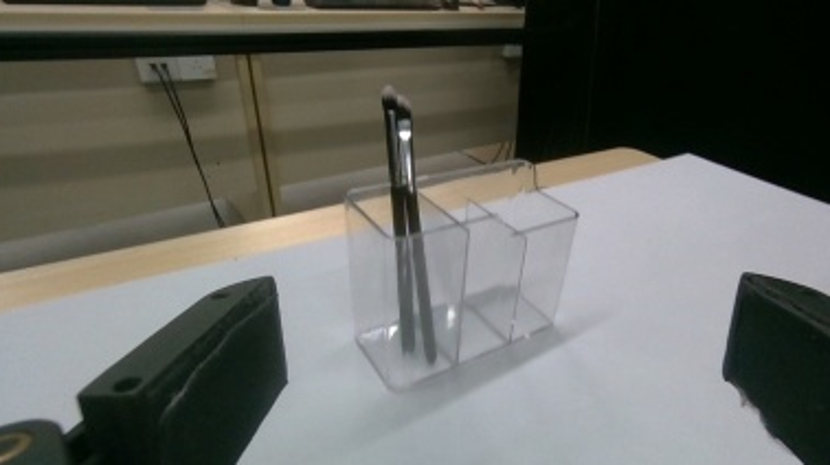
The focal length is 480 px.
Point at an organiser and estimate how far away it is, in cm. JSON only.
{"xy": [486, 253], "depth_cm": 25.3}
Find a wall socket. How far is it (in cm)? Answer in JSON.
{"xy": [189, 69], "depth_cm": 118.3}
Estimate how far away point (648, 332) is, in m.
0.331
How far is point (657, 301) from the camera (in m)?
0.362
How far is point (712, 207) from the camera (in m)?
0.516
